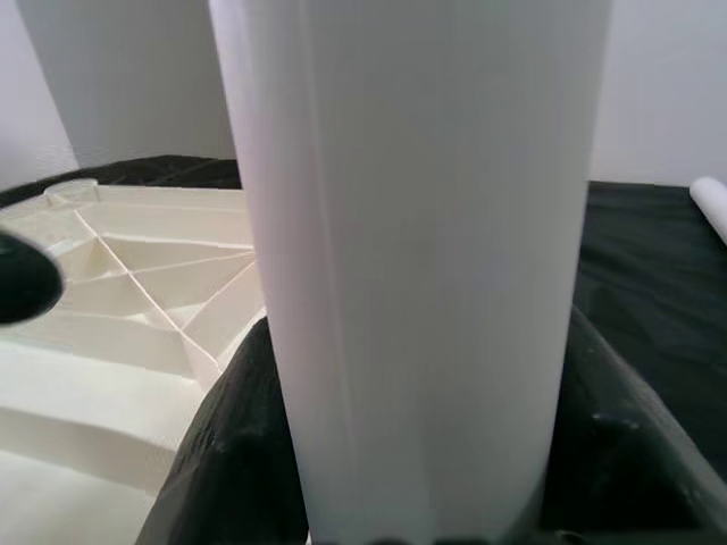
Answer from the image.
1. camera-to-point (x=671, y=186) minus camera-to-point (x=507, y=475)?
Roughly 452 mm
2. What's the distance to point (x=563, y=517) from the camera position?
Roughly 62 mm
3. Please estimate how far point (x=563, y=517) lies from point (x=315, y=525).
Roughly 34 mm
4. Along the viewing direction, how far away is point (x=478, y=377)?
Roughly 54 mm
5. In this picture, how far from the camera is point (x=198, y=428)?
Roughly 61 mm
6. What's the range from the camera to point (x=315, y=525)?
Roughly 66 mm
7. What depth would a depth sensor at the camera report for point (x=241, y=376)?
Roughly 65 mm
